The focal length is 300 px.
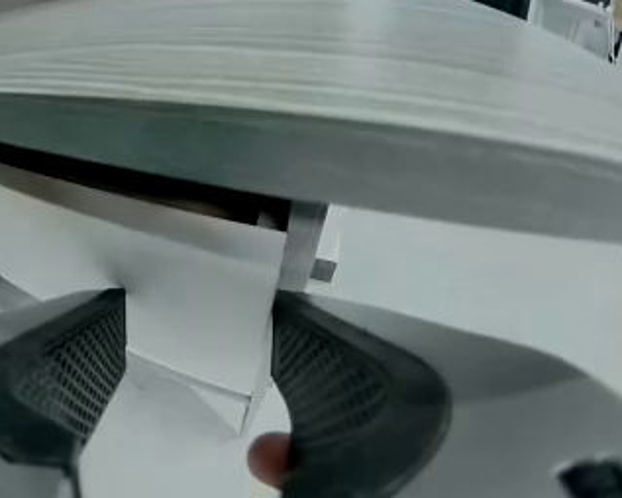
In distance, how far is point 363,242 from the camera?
94.3 cm

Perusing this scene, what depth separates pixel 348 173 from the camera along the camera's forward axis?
31 millimetres

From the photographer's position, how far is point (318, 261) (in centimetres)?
79.0

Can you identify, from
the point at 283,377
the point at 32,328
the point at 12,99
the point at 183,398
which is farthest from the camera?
the point at 183,398

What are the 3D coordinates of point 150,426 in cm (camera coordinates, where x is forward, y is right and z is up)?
(55.1, -28.8, -38.9)

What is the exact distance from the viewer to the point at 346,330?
0.087 meters

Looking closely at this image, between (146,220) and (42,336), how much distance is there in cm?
4.6

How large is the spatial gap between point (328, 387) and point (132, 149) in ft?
0.271

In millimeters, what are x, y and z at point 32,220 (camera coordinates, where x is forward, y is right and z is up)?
(83, -105, 3)

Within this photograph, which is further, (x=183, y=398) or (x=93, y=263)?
(x=183, y=398)

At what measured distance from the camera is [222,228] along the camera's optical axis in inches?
3.47

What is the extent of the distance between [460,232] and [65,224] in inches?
43.76

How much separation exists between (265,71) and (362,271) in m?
0.860

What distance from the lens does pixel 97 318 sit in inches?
3.07

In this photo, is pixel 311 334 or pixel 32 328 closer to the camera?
pixel 32 328

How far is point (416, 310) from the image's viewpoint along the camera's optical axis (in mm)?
841

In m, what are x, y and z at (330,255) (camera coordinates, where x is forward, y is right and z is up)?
(0.785, 0.048, -0.017)

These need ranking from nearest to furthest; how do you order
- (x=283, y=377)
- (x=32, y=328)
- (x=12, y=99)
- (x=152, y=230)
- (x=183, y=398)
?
(x=12, y=99) → (x=32, y=328) → (x=152, y=230) → (x=283, y=377) → (x=183, y=398)

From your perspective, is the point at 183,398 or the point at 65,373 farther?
the point at 183,398

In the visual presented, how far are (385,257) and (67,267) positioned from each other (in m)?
0.881

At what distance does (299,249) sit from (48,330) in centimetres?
8.4

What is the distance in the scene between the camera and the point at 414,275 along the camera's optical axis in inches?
35.57

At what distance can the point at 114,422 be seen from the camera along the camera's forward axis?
0.530 m
